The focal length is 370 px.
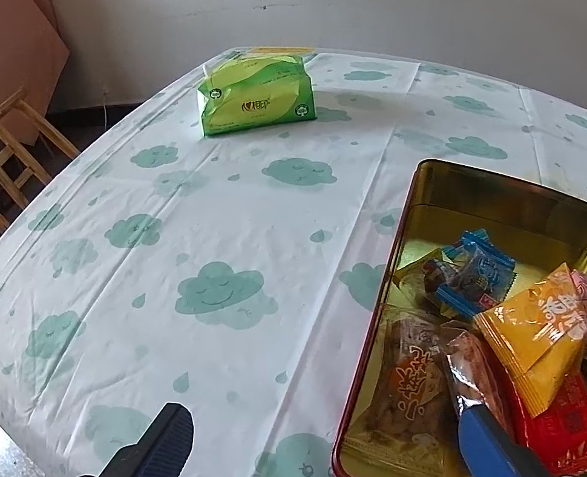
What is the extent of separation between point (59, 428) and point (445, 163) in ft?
1.135

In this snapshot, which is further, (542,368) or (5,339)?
(5,339)

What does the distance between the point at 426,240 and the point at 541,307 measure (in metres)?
0.122

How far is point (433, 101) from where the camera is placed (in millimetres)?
450

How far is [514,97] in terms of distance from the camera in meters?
0.468

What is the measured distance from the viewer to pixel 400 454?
16.1 centimetres

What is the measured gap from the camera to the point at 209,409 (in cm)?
20.4

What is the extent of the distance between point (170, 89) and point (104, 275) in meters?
0.403

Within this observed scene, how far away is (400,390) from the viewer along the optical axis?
0.576 ft

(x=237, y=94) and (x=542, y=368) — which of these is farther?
(x=237, y=94)

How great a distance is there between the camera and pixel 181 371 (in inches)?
8.80

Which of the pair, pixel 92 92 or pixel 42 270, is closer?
pixel 42 270

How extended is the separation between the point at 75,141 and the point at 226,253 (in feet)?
7.093

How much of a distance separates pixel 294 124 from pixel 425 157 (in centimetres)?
15.6

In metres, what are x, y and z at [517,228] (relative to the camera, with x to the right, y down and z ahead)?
(0.189, -0.016, 0.277)

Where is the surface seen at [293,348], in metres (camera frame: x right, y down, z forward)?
(0.000, 0.069, 0.227)

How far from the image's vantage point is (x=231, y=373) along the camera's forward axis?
0.220m

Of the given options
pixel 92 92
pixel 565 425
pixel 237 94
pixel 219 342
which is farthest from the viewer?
pixel 92 92

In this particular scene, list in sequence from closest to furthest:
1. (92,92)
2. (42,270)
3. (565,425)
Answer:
1. (565,425)
2. (42,270)
3. (92,92)

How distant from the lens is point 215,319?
25.0 cm

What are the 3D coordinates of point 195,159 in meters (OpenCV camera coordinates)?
(-0.108, -0.090, 0.397)

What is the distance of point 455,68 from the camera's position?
0.542 m

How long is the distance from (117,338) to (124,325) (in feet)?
0.039
